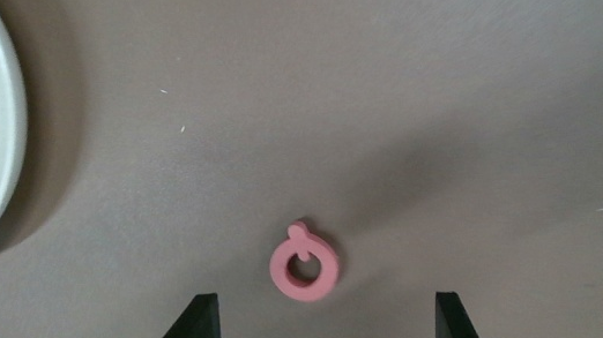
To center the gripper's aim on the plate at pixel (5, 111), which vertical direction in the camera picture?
Up
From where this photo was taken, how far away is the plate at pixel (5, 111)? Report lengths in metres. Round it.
Approximately 0.20m
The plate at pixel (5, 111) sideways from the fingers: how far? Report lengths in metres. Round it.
0.15m to the left
